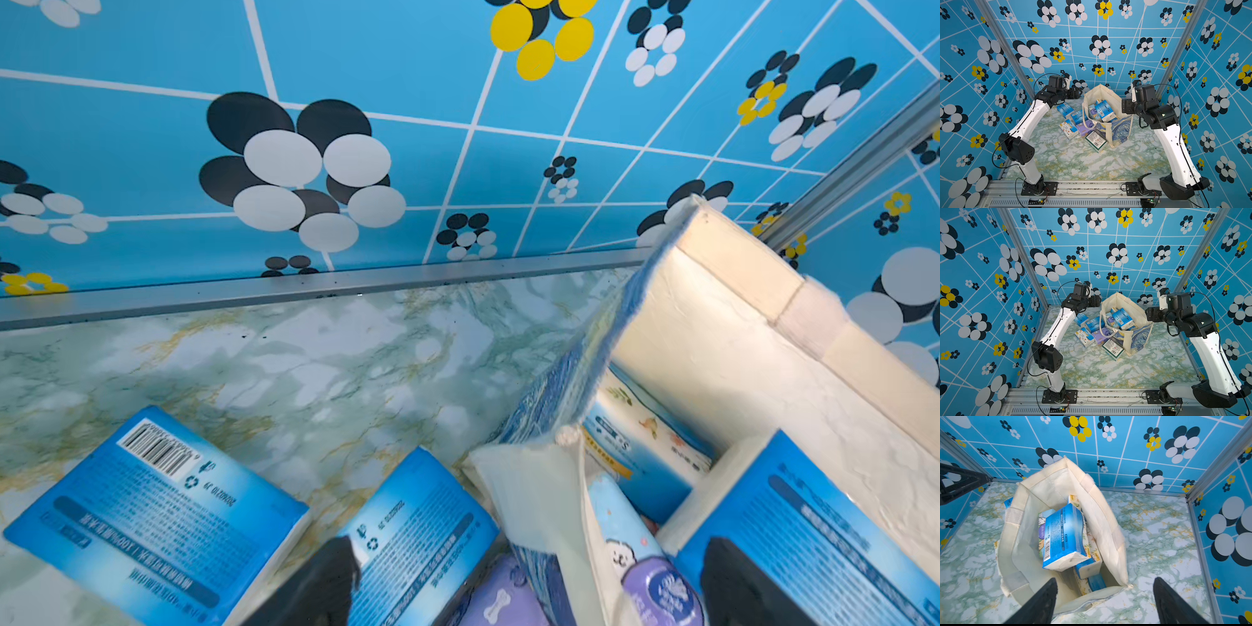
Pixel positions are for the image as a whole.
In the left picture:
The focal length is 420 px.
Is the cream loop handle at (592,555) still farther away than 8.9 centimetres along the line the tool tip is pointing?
no
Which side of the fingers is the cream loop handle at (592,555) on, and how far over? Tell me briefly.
From here, 2.8 centimetres to the right.
